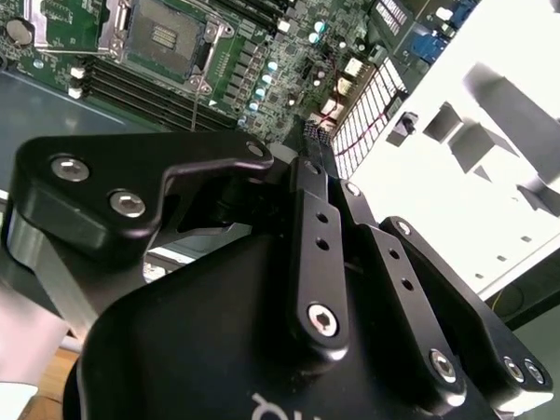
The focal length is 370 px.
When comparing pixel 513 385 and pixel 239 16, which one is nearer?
pixel 513 385

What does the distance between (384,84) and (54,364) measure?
1132 millimetres

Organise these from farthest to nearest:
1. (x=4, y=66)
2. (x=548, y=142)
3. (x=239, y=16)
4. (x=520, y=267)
1. (x=520, y=267)
2. (x=4, y=66)
3. (x=239, y=16)
4. (x=548, y=142)

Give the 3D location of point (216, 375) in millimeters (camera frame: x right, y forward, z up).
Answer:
(-10, 60, -27)

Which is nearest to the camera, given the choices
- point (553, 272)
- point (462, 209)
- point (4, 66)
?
point (4, 66)

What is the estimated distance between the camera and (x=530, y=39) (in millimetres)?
309

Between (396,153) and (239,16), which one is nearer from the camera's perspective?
(396,153)

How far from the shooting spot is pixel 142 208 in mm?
76

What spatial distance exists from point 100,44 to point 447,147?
0.339m

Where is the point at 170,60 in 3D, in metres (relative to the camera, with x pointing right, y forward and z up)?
(-0.095, 0.321, 0.131)

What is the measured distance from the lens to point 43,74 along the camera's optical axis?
1.111 ft

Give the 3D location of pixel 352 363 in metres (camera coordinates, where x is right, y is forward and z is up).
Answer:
(0.015, 0.075, -0.031)

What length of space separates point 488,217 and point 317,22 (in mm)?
309

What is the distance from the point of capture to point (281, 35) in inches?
11.94

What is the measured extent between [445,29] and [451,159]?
223mm

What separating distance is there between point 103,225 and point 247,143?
0.061 metres

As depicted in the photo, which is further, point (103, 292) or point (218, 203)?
point (218, 203)

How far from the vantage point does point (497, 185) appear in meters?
0.406

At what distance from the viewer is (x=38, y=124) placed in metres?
0.329

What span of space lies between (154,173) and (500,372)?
0.314 ft

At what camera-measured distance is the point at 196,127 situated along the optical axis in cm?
36.2

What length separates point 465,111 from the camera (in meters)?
0.353

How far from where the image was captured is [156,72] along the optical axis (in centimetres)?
32.9
